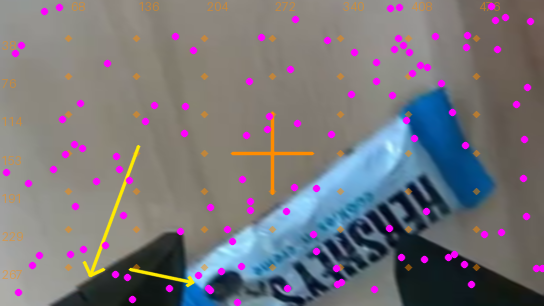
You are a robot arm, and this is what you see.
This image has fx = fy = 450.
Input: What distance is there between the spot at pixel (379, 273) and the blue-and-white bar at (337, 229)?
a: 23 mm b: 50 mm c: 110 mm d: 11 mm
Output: a
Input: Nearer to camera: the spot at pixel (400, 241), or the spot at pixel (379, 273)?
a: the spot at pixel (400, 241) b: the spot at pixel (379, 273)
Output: a
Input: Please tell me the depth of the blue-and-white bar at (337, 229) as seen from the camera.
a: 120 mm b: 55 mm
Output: a
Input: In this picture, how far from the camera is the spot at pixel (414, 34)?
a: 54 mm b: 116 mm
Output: b
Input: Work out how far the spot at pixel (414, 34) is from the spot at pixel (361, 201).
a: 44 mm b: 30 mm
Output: a
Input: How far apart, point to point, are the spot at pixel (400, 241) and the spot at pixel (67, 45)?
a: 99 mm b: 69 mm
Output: a
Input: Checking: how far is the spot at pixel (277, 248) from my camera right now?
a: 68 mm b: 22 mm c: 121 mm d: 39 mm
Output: c
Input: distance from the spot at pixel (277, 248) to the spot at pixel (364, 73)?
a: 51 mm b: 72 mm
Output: a
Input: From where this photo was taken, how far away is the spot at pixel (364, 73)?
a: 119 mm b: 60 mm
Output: a
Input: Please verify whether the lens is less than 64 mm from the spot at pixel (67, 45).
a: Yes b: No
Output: b
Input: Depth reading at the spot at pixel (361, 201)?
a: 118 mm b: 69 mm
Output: a
